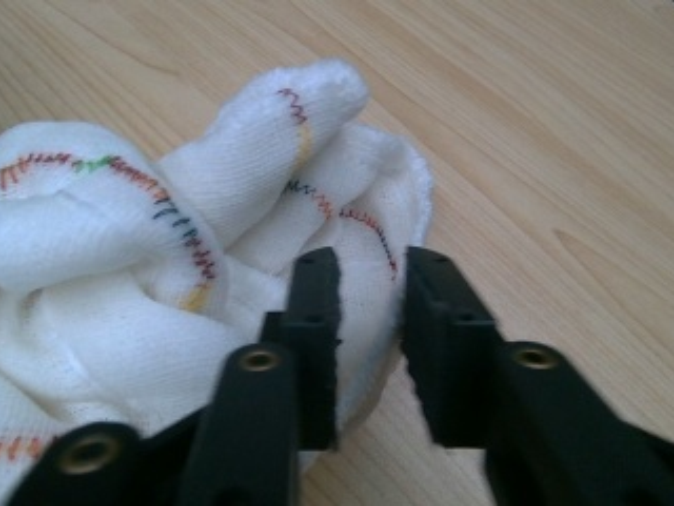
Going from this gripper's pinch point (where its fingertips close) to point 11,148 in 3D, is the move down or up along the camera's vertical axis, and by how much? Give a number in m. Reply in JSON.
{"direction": "up", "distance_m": 0.030}

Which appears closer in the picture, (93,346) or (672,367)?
(93,346)

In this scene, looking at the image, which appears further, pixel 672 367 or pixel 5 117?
pixel 5 117

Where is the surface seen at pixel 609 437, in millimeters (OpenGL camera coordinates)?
(32, -22, -54)

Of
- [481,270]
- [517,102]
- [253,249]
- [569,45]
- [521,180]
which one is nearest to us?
[253,249]

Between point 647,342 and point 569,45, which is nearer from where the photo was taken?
point 647,342

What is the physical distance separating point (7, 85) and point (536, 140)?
215 millimetres

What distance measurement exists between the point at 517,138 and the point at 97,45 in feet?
0.595

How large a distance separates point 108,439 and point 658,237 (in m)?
0.193

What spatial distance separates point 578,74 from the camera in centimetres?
21.4

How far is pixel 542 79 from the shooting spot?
0.210 meters

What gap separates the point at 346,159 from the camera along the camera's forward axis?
0.117 meters

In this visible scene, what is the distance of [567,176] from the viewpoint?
184 millimetres

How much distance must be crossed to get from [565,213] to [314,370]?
141 mm

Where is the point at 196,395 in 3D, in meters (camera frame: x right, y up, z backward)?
(-0.026, -0.026, -0.083)

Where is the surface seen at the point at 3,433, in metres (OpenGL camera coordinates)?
(-0.056, -0.030, -0.075)

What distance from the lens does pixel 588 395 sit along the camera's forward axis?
0.061 m

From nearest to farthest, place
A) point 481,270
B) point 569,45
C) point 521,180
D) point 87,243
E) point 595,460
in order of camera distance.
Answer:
point 595,460
point 87,243
point 481,270
point 521,180
point 569,45

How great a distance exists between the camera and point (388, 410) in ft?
0.440

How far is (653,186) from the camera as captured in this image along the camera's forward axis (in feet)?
0.609

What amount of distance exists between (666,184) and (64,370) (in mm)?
217

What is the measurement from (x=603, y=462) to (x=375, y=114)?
0.160 m

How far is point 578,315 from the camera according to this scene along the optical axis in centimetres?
15.5

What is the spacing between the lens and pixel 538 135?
19.2cm

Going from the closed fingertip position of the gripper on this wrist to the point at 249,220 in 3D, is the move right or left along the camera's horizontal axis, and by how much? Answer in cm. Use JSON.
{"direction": "left", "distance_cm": 2.7}

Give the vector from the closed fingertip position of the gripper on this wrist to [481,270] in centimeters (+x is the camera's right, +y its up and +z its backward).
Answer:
(4.2, 0.2, -4.7)

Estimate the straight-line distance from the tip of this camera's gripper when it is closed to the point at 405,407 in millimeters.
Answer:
45
